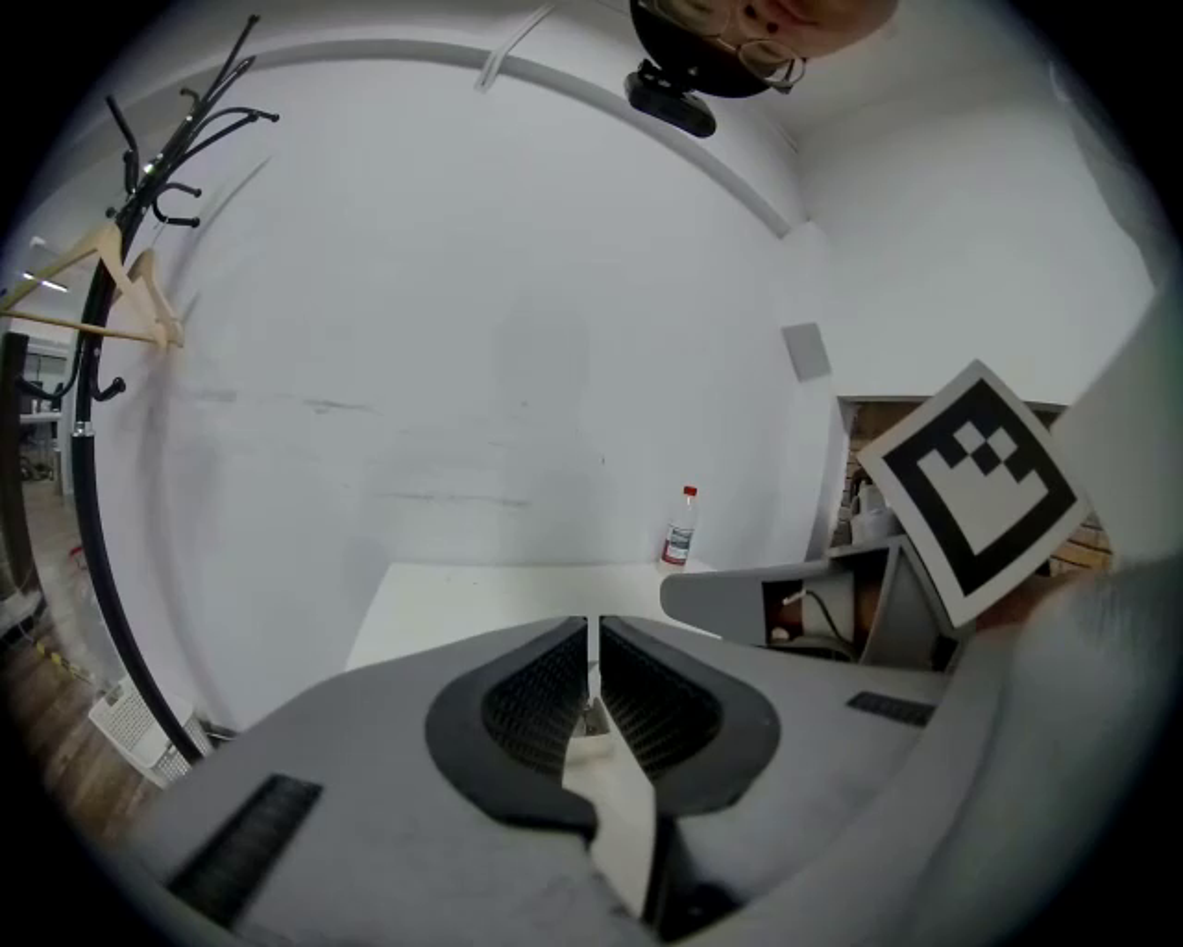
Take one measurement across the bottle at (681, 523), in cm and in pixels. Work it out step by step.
True size ≈ 19.0 cm
Opposite edges: (673, 563), (690, 487)
Size in pixels = √((690 − 673)² + (563 − 487)²) = 78 px
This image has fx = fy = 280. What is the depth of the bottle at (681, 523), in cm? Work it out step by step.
Depth = focal length × true size ÷ size in pixels = 280 × 19.0 ÷ 78 = 68.2 cm
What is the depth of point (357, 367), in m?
0.413
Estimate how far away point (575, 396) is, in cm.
60.2
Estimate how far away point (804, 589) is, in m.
0.090
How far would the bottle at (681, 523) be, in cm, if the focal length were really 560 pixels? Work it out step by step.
Depth = focal length × true size ÷ size in pixels = 560 × 19.0 ÷ 78 = 136.4 cm
